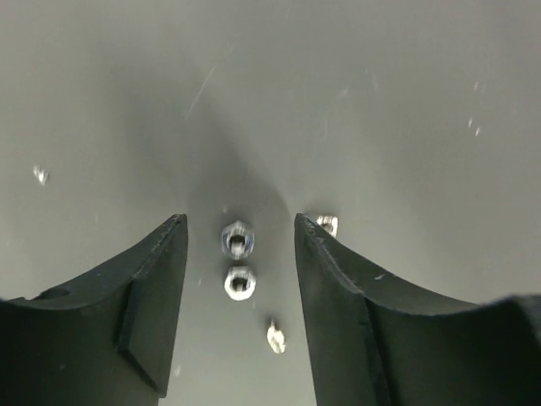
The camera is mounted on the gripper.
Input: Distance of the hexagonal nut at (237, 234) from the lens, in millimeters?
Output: roughly 161 mm
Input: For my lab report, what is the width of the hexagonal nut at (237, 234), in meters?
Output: roughly 0.014 m
